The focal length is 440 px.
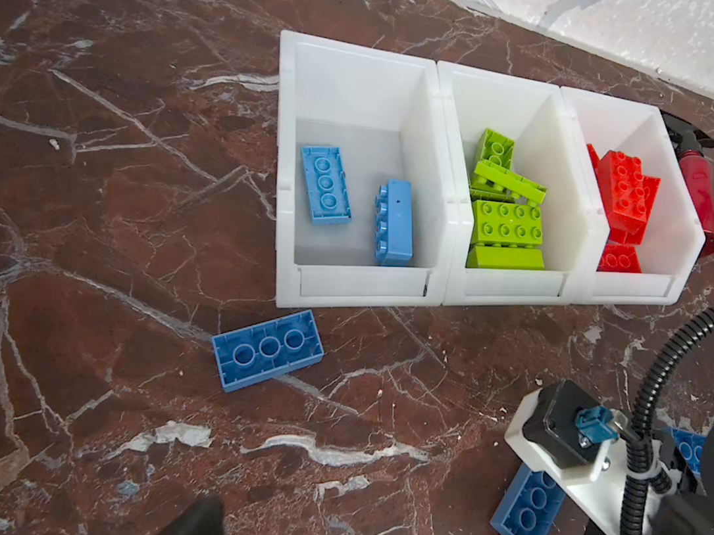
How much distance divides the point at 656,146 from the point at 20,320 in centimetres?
52.1

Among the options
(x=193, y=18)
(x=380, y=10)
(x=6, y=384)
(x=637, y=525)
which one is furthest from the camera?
(x=380, y=10)

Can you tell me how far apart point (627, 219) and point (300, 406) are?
290 mm

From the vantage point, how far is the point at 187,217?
1.169 feet

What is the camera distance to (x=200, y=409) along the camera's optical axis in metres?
0.307

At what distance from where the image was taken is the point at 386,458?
1.022ft

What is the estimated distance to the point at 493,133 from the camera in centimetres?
41.4

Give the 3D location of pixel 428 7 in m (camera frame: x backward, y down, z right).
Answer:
(-0.502, -0.279, 0.085)

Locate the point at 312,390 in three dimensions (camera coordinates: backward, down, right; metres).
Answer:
(-0.321, 0.081, -0.028)

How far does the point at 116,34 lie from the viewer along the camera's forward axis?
1.333 feet

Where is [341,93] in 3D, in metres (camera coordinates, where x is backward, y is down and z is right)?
(-0.378, -0.135, -0.009)

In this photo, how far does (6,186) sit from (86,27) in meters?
0.145

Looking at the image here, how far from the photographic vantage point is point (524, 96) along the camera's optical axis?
37.9 cm

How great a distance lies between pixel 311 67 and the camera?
35.4 centimetres

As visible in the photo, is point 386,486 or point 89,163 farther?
point 89,163

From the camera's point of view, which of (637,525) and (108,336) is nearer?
(637,525)

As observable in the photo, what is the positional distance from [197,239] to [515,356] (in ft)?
0.865

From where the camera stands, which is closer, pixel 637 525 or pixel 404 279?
pixel 637 525

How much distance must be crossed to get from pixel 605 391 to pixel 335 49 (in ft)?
1.141

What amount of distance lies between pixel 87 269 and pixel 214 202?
90mm

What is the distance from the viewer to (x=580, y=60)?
20.77 inches

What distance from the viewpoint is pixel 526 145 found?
0.413 m

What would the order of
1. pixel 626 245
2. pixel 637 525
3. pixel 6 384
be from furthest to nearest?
1. pixel 626 245
2. pixel 6 384
3. pixel 637 525
